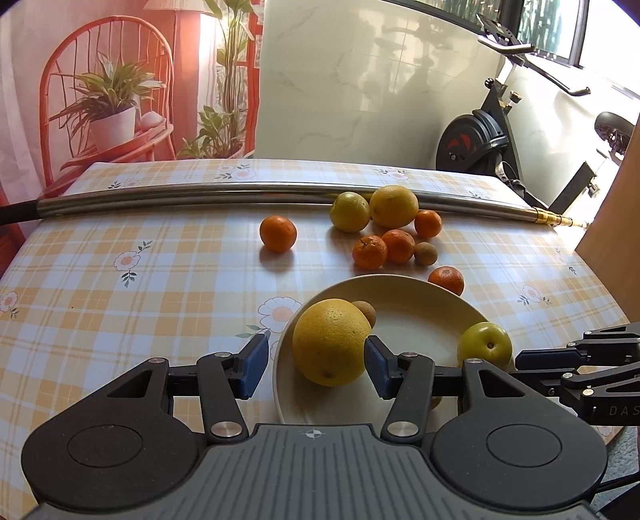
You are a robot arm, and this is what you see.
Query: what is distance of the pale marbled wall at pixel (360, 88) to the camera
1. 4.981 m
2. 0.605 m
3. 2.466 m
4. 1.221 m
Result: 4. 1.221 m
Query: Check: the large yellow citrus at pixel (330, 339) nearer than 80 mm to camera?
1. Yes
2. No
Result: 2. No
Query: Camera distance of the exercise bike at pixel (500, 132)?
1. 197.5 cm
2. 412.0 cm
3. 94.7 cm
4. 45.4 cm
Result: 3. 94.7 cm
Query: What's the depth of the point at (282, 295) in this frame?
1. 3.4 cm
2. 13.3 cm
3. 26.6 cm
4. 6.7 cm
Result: 3. 26.6 cm
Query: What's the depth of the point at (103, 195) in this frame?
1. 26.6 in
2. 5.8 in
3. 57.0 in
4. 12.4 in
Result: 4. 12.4 in
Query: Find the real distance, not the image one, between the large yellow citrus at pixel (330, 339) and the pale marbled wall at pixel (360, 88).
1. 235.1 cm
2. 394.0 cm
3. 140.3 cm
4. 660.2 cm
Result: 3. 140.3 cm
